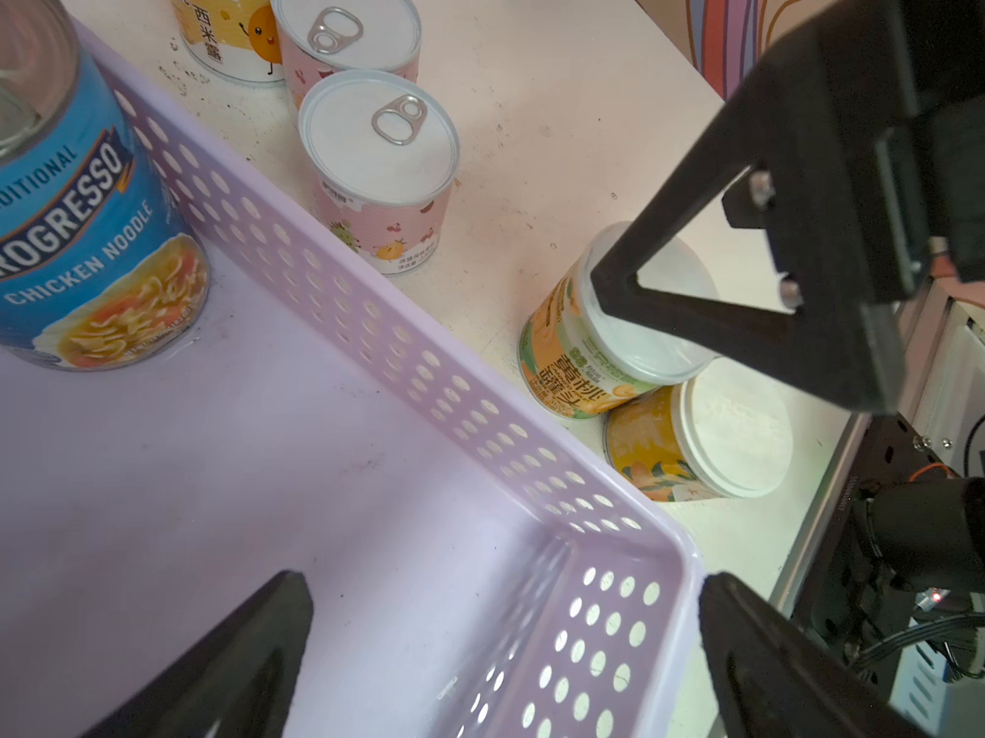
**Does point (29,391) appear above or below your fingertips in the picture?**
Point (29,391) appears above the fingertips in the picture.

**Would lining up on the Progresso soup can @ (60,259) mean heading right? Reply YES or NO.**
NO.

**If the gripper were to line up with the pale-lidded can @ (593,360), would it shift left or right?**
Right, judging by the image.

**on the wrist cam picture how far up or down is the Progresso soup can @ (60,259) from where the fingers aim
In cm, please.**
Jog 6 cm up.

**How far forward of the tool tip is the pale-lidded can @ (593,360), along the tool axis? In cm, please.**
10 cm or so.

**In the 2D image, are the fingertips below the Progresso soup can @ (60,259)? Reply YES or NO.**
YES.

